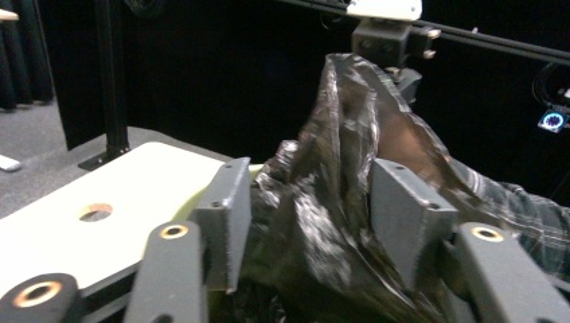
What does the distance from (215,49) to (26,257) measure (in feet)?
3.809

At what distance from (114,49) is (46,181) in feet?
2.354

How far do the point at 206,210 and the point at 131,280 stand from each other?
22 millimetres

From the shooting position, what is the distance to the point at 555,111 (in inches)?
41.87

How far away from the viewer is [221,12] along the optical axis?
1.253 meters

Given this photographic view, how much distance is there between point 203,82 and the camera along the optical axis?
1.420 metres

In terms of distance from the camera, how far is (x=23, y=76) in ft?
6.379

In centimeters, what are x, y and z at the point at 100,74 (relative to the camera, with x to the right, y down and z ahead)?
(-87.9, -41.3, 138.3)

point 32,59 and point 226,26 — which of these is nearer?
point 226,26

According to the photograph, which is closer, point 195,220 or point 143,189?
point 195,220

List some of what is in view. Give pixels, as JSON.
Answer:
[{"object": "bag", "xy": [336, 202]}]

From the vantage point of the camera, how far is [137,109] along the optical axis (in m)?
1.602

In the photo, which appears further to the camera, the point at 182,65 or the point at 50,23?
the point at 182,65

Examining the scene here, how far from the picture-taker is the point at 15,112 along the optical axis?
192.0 cm

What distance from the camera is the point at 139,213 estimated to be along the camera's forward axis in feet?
1.497

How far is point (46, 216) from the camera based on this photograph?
0.414 m

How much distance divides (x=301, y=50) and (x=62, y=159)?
1.398 m

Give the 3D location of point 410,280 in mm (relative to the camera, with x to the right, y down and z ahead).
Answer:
(33, 31, 76)
